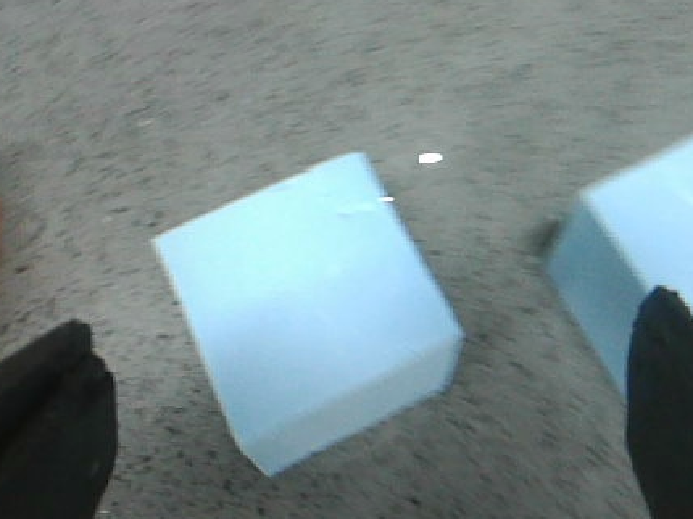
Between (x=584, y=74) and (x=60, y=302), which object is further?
(x=584, y=74)

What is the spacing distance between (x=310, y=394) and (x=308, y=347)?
0.45 inches

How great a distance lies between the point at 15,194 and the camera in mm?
279

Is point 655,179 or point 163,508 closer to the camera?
point 655,179

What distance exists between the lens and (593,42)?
0.30 m

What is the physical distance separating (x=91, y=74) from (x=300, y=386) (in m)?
0.17

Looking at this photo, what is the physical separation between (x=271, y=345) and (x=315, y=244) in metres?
0.03

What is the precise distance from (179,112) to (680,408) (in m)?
0.23

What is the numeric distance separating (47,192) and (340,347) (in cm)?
13.9

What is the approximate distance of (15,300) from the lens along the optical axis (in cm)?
26.5

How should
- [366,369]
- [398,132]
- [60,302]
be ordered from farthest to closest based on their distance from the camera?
[398,132] > [60,302] > [366,369]

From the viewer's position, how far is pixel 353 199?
21.2cm

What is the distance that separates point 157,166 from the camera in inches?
11.14

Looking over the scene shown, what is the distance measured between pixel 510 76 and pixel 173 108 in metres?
0.13

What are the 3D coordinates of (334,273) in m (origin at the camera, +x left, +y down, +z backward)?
(0.003, 0.003, -0.203)

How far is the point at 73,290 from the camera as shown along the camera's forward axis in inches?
10.47

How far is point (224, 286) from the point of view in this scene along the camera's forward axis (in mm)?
202

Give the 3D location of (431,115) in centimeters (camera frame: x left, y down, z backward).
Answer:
(-3.1, -5.4, -29.0)

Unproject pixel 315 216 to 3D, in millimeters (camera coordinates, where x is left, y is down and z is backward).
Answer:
(8, -11, -210)

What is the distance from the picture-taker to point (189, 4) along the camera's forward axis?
0.31 m

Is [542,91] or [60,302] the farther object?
[542,91]

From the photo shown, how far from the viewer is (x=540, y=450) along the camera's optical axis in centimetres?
24.4

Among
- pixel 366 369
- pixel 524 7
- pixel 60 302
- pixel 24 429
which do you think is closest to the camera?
pixel 24 429
